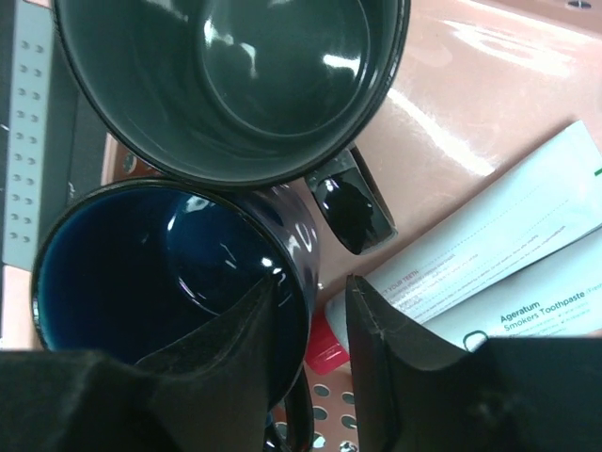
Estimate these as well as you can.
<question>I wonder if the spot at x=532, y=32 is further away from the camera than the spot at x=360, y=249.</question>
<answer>yep</answer>
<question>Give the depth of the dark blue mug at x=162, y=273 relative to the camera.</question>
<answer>0.186 m</answer>
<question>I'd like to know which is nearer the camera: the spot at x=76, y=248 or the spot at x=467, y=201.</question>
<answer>the spot at x=76, y=248</answer>
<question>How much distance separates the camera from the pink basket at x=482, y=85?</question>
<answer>0.175 m</answer>
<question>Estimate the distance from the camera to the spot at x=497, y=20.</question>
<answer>0.168 m</answer>
